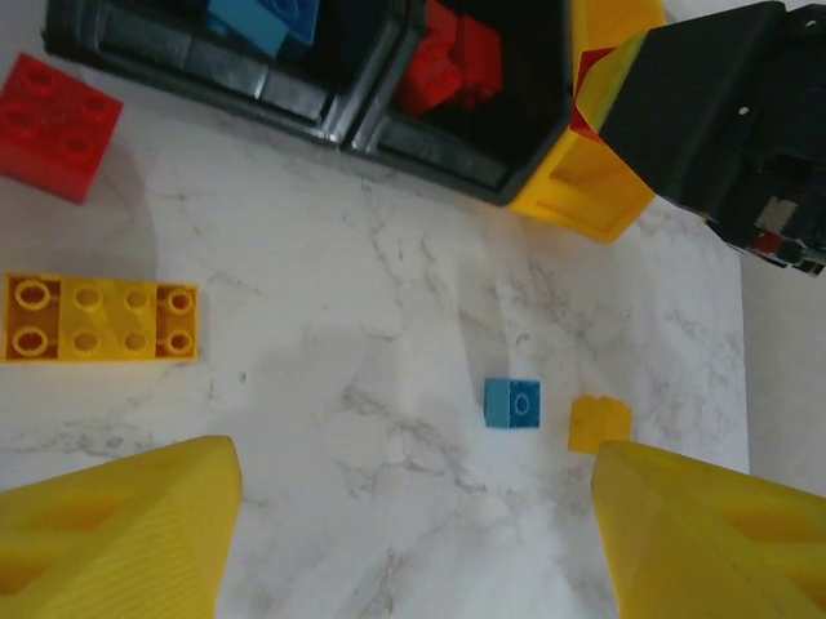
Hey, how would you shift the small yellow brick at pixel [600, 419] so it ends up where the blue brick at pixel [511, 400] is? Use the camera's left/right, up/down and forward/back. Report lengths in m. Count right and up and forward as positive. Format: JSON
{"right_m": -0.076, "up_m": 0.024, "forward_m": -0.052}
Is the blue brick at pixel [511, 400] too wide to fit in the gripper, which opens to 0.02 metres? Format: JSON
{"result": true}
